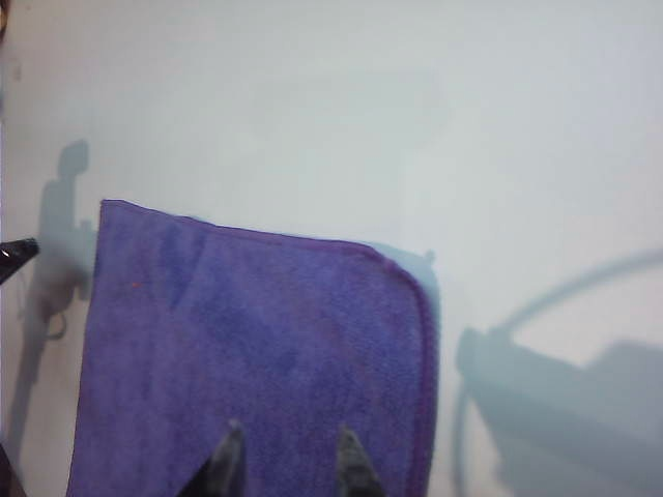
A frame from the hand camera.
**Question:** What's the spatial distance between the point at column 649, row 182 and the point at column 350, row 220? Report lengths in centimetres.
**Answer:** About 10.2 cm.

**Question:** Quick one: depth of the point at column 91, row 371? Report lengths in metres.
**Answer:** About 0.346 m.

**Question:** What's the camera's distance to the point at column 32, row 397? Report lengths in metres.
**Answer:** About 0.444 m.

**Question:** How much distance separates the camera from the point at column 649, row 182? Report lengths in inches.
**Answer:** About 4.8 in.

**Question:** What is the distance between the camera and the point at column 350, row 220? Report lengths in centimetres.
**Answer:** About 19.1 cm.

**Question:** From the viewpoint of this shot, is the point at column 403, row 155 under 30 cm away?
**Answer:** Yes.

